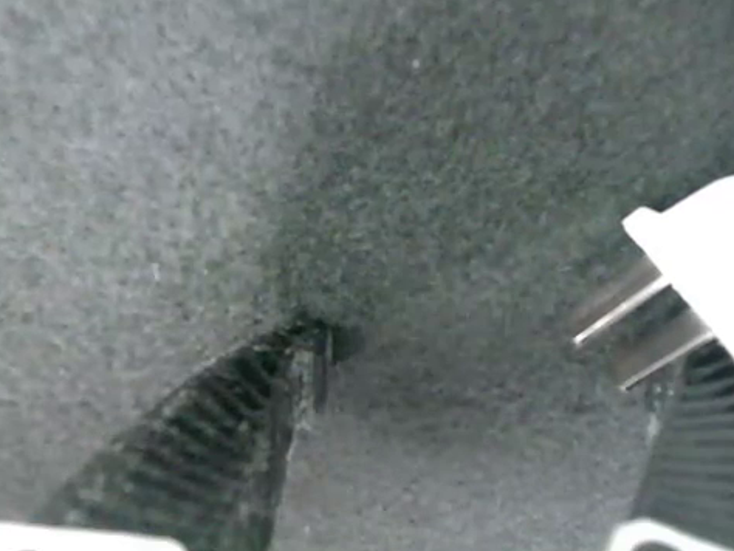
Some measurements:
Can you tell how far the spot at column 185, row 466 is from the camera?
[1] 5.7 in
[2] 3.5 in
2
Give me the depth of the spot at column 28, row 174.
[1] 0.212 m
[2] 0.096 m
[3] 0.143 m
2
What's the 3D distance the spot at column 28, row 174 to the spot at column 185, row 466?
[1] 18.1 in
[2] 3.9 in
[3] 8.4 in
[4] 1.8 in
4
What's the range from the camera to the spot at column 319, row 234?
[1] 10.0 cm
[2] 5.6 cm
1
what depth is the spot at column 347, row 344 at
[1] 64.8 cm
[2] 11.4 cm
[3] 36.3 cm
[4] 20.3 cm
2
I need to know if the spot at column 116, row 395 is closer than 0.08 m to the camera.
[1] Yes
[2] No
2
